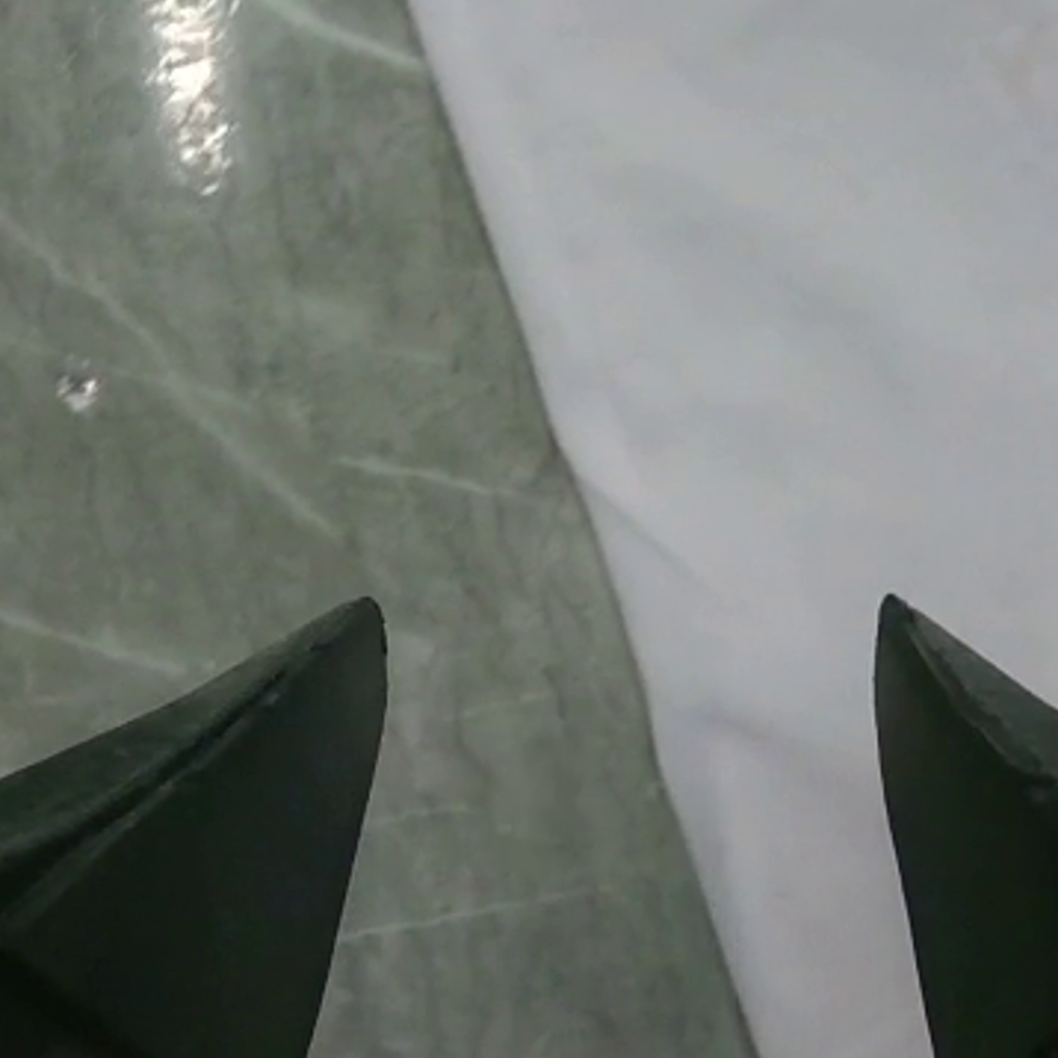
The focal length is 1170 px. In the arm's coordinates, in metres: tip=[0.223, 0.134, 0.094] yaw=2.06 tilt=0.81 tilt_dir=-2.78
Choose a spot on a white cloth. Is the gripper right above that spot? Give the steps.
White cloth: at (1038, 196)
Spot straight below the gripper: (584, 547)
Offset right in the picture ~ 0.093 m
Offset up in the picture ~ 0.071 m
Picture right, in the arm's axes = (cos(yaw), sin(yaw)) = (cos(2.06), sin(2.06)) = (-0.470, 0.883)
Picture up, in the arm's axes = (-sin(yaw), cos(yaw)) = (-0.883, -0.470)
Move = offset right * picture right + offset up * picture up = 0.093 * (-0.470, 0.883) + 0.071 * (-0.883, -0.470) = (-0.106, 0.049) m
Goal = tip + move = (0.223, 0.134) + (-0.106, 0.049) = (0.117, 0.183) m
Length of the move = sqrt((-0.106)**2 + 0.049**2) = 0.117 m
Lined up (within 0.02 m)? 0.117 >= 0.02, so no
